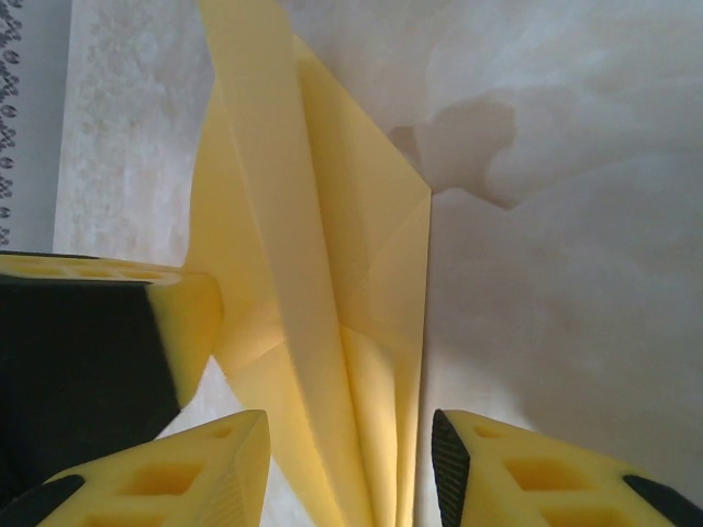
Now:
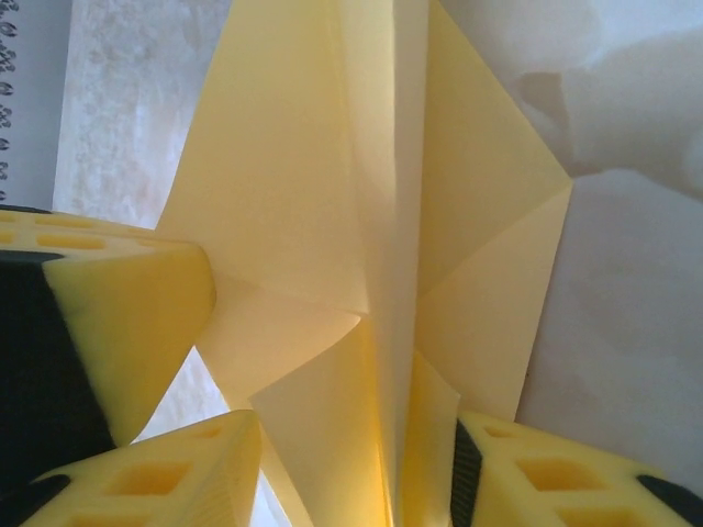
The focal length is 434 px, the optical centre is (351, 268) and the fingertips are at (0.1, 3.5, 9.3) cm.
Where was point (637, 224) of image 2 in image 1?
[467, 225]
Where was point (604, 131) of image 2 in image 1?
[441, 163]
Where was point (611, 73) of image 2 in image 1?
[441, 125]
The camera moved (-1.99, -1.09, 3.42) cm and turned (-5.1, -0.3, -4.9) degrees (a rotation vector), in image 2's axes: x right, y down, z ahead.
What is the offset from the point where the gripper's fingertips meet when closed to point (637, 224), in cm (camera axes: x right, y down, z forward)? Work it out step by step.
Same point in image 1: (467, 225)
Lens distortion: small
Corrected for the turn = (467, 225) rotated by (5.1, 0.3, 4.9) degrees = (476, 196)
Parallax in x = 476 - 637 = -161 px
Pixels from centre = 476 - 351 = 125 px
Depth = (focal length * move right - pixels from centre * move ahead) / parallax = (434 * (-1.99) - 125 * 3.42) / (-161) = (-863.66 - 427.5) / (-161) = -1291.16 / (-161) = 8.0 cm
Right of the camera = (x - centre x) * depth / focal length = (637 - 351) * 8.0 / 434 = 5.3 cm
Down from the camera = (y - centre y) * depth / focal length = (224 - 268) * 8.0 / 434 = -0.8 cm
Offset = (right, down, depth) - fingertips = (5.3, -0.8, 8.0) - (0.1, 3.5, 9.3) = (5.2, -4.3, -1.3) cm
Between the fingers? no
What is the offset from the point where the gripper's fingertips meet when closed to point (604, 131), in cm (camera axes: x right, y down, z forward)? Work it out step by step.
Same point in image 1: (441, 163)
Lens distortion: small
Corrected for the turn = (441, 163) rotated by (5.1, 0.3, 4.9) degrees = (456, 129)
Parallax in x = 456 - 604 = -148 px
Pixels from centre = 456 - 351 = 105 px
Depth = (focal length * move right - pixels from centre * move ahead) / parallax = (434 * (-1.99) - 105 * 3.42) / (-148) = (-863.66 - 359.1) / (-148) = -1222.76 / (-148) = 8.3 cm
Right of the camera = (x - centre x) * depth / focal length = (604 - 351) * 8.3 / 434 = 4.8 cm
Down from the camera = (y - centre y) * depth / focal length = (131 - 268) * 8.3 / 434 = -2.6 cm
Offset = (right, down, depth) - fingertips = (4.8, -2.6, 8.3) - (0.1, 3.5, 9.3) = (4.7, -6.1, -1.0) cm
Between the fingers? no
